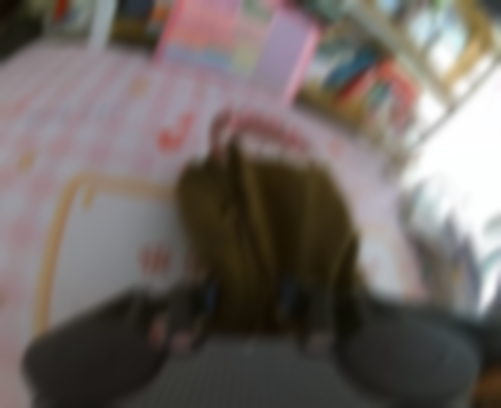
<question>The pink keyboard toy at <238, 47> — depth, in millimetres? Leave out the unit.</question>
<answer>374</answer>
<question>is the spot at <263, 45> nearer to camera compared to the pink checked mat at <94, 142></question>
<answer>no</answer>
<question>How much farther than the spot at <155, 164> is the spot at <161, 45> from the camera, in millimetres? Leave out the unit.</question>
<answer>91</answer>
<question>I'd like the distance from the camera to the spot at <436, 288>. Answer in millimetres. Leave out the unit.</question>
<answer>391</answer>
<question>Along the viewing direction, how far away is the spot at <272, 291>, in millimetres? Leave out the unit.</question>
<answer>122</answer>
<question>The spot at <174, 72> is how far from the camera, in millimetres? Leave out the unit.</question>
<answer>350</answer>
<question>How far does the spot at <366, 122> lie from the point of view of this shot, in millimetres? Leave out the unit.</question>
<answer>615</answer>
